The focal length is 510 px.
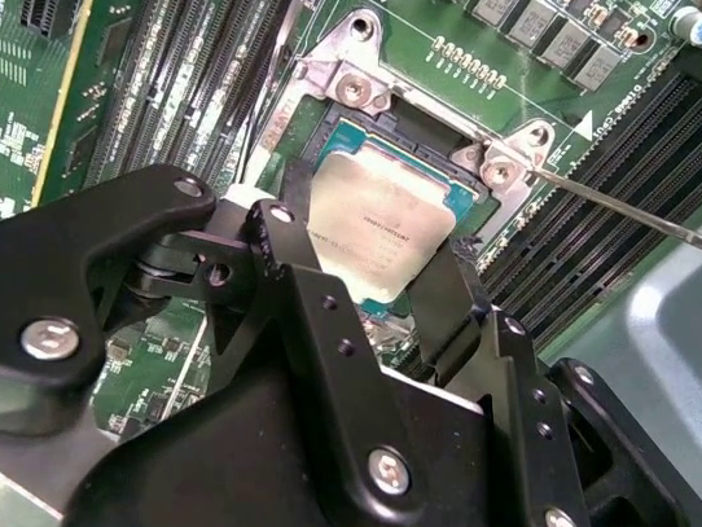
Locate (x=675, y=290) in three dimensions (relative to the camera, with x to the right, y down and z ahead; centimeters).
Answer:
(10.2, 0.8, 16.3)

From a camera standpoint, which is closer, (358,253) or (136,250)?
(136,250)

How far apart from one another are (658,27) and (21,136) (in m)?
0.169

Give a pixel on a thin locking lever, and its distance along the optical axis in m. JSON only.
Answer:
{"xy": [649, 218], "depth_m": 0.105}

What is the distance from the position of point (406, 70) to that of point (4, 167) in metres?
0.117

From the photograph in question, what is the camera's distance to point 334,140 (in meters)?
0.135

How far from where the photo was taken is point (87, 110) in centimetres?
11.6

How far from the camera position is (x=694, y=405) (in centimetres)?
14.3

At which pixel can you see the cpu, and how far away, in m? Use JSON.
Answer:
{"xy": [378, 218], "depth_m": 0.145}

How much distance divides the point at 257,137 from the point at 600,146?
95mm

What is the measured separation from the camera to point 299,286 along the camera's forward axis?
8.4cm

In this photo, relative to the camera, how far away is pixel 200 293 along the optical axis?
104mm

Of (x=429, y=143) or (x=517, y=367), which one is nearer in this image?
(x=517, y=367)

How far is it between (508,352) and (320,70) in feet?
0.265

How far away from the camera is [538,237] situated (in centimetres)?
15.6

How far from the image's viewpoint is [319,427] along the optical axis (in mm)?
65

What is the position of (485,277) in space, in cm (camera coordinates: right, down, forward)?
(4.3, 0.5, 16.7)

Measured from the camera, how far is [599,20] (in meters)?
0.123

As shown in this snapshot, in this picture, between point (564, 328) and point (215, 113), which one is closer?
point (215, 113)
